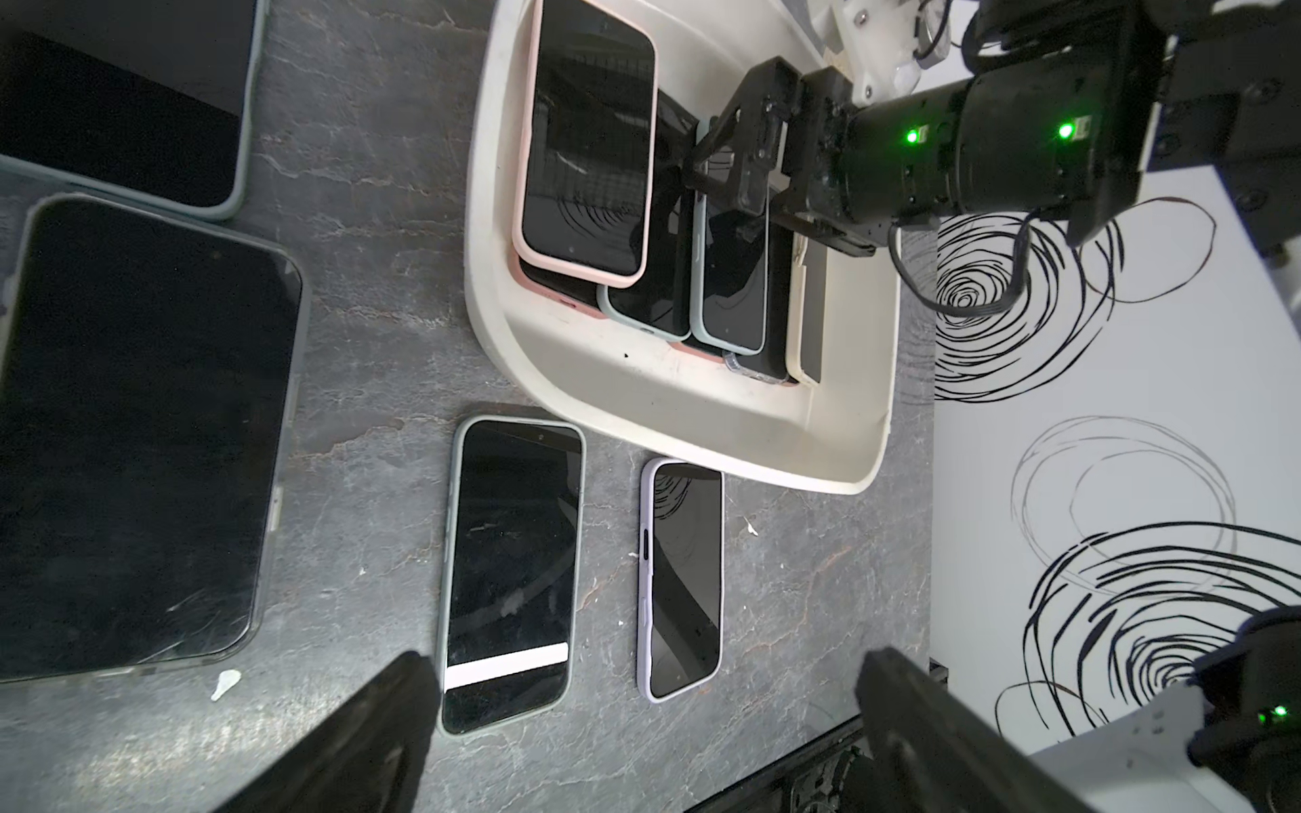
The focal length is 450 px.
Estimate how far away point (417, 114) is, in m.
0.227
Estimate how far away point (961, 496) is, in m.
0.673
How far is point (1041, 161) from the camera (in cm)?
18.4
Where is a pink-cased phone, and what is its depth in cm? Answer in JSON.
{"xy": [553, 263], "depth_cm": 24.0}
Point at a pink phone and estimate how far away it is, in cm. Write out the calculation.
Position in the image: (580, 227)
Edges: (521, 136), (652, 149)
Apparent size = √((652 - 521)² + (149 - 136)²) = 132 px
Physical size ≈ 7.7 cm
Depth = focal length · physical size / apparent size = 450 · 7.7 / 132 = 26.2 cm
